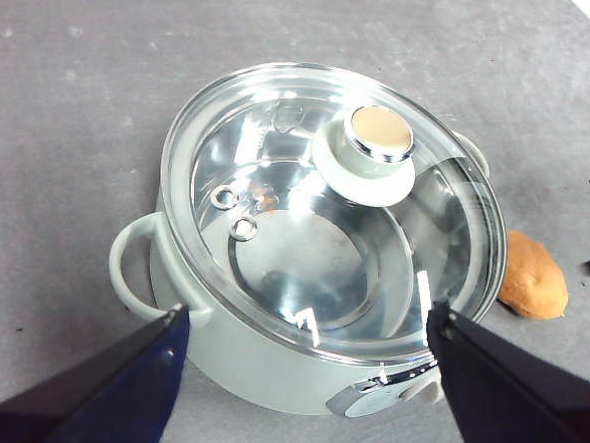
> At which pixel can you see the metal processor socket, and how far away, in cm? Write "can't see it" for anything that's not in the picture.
can't see it
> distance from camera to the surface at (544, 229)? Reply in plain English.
Roughly 54.7 centimeters from the viewpoint.
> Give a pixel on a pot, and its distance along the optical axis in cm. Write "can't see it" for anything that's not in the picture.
(250, 367), 27.5 centimeters
